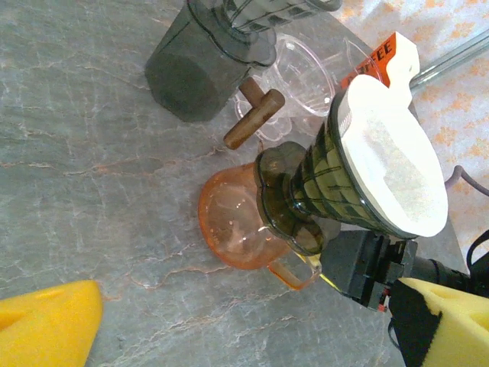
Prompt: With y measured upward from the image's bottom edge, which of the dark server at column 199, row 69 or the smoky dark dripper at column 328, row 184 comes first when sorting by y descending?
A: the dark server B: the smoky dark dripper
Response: A

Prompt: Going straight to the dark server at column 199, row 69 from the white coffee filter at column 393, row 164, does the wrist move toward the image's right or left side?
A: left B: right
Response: A

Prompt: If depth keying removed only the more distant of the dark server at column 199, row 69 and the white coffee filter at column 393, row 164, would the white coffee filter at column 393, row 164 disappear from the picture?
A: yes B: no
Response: B

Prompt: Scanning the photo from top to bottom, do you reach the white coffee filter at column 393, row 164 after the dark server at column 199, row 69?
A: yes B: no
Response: A

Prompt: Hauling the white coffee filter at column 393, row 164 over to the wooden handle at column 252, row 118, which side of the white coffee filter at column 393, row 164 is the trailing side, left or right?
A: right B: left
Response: A

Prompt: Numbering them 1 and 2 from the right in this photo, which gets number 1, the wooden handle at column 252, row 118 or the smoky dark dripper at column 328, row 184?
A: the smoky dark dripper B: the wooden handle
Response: A

